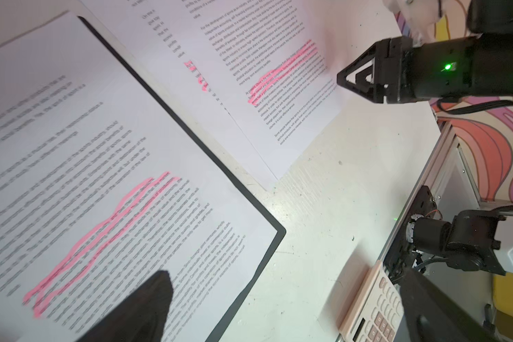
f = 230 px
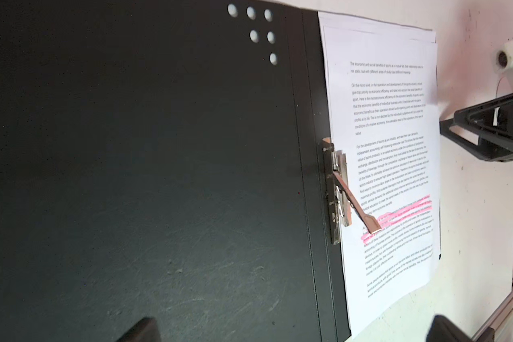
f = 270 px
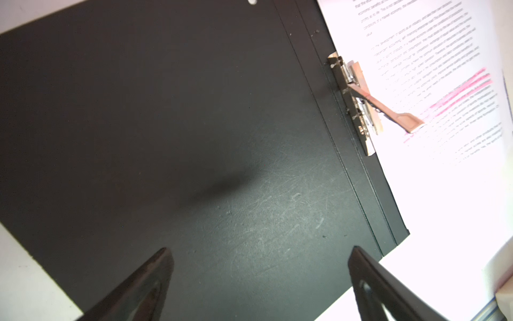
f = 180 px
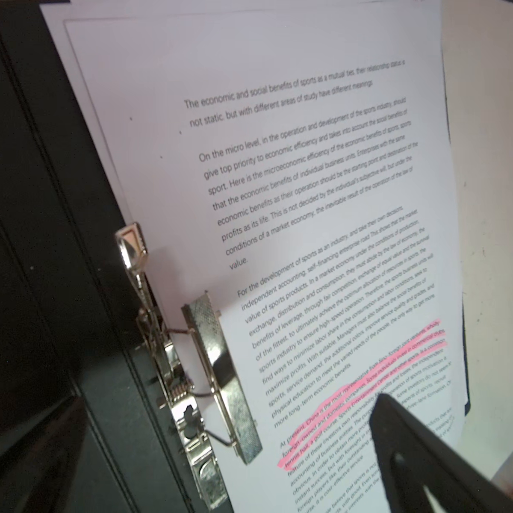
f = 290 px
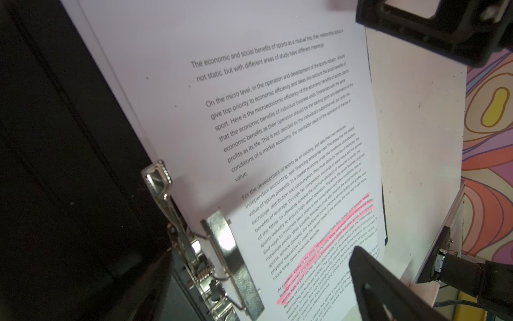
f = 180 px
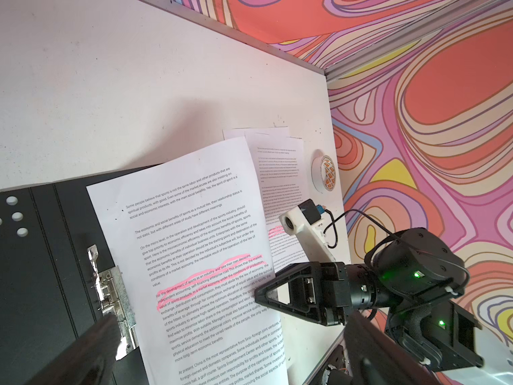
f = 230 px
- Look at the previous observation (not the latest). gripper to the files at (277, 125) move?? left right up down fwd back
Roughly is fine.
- right by 2 cm, up by 5 cm, forward by 7 cm
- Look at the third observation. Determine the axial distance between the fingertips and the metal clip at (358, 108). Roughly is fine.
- 11 cm
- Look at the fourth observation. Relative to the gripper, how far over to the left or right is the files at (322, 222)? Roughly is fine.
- right by 6 cm
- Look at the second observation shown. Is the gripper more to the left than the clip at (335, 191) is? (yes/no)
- yes
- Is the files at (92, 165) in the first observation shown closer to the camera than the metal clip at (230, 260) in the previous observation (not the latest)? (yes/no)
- no
